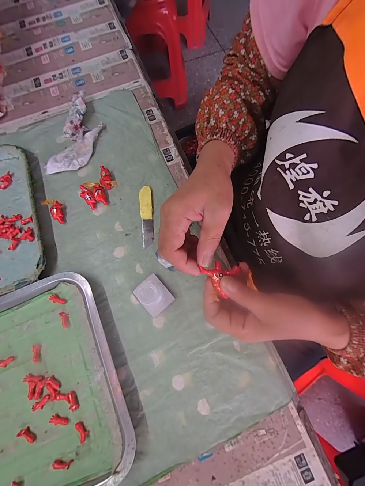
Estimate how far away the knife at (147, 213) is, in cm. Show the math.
Edge pixels: (144, 185), (148, 246)
Actual span across the line of sight ≈ 10.0 cm
Span in pixels = √((148 - 144)² + (246 - 185)²) = 61 px
Focal length ≈ 210 px
Distance = focal length · actual span / span in pixels = 210 · 10.0 / 61 = 34.4 cm
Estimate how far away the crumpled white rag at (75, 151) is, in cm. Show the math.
Edge pixels: (45, 167), (104, 126)
Actual span across the line of sight ≈ 13.0 cm
Span in pixels = √((104 - 45)² + (167 - 126)²) = 72 px
Distance = focal length · actual span / span in pixels = 210 · 13.0 / 72 = 37.9 cm
